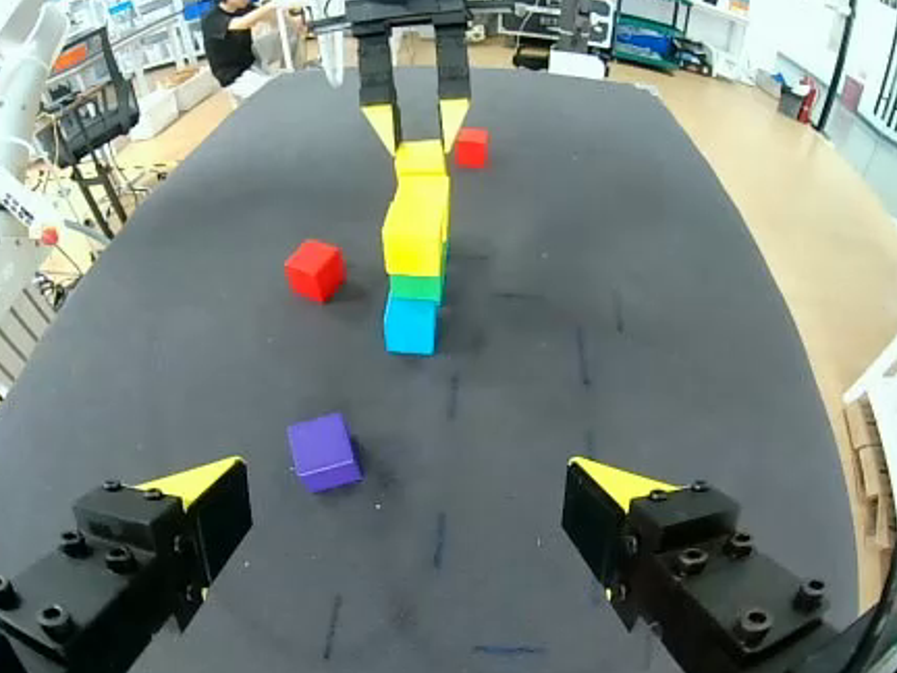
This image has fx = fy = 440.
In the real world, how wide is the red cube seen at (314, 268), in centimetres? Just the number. 4.1
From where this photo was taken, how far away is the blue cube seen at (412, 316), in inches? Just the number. 10.5
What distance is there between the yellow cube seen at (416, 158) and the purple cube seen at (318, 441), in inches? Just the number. 7.1
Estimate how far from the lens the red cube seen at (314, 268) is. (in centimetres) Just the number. 29.8
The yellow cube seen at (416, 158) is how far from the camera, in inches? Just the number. 10.6
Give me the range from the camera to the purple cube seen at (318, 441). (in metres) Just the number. 0.212
